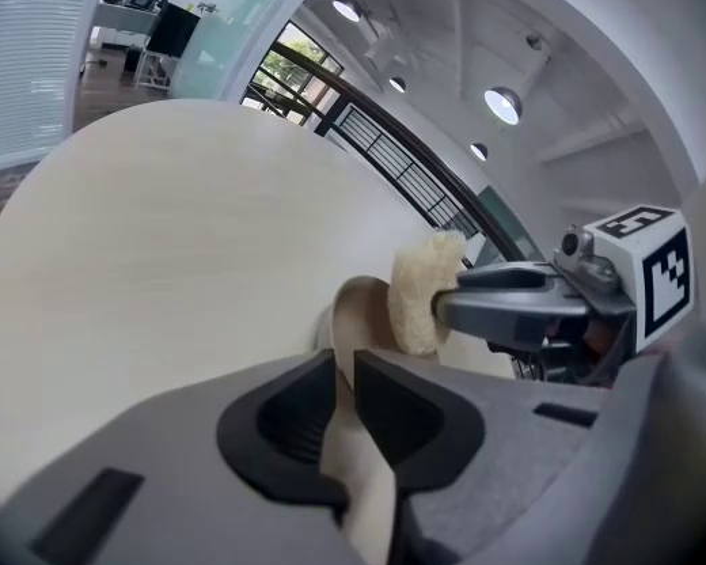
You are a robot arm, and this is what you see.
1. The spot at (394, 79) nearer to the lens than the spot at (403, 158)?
yes
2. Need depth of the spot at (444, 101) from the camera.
approx. 4.10 metres
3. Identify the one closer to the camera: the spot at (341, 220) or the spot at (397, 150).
the spot at (341, 220)
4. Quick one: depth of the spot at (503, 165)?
approx. 4.33 metres
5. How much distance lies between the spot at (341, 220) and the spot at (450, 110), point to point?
approx. 6.62 metres
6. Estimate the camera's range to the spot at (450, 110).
approx. 4.19 metres
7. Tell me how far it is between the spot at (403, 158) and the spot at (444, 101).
approx. 2.10 metres
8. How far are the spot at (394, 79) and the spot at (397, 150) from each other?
approx. 2.11 metres
